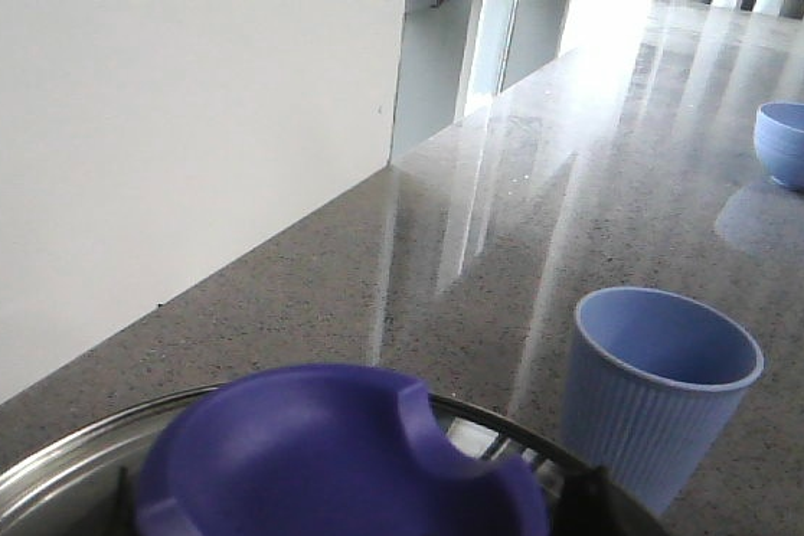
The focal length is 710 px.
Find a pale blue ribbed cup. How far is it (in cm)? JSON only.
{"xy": [657, 382], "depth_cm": 29.6}
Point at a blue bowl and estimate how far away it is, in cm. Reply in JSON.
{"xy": [796, 146], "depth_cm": 75.1}
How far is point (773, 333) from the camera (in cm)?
53.2
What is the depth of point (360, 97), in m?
0.644
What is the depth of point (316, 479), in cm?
11.1
